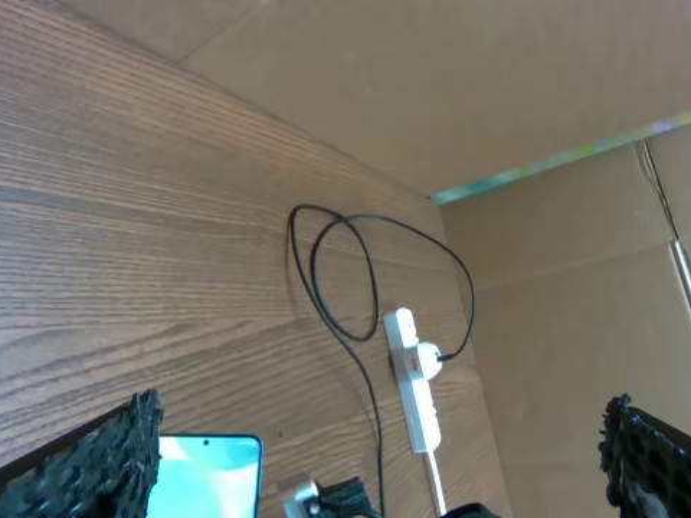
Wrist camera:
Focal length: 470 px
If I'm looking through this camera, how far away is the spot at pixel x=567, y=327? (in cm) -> 92.8 centimetres, roughly.
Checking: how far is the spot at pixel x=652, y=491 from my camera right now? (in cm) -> About 7.6 centimetres.
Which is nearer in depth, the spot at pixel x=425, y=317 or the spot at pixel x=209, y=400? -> The spot at pixel x=209, y=400 sits closer.
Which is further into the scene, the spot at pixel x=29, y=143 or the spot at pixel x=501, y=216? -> My answer is the spot at pixel x=501, y=216.
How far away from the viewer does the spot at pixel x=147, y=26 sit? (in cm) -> I'd say 42.5 centimetres.
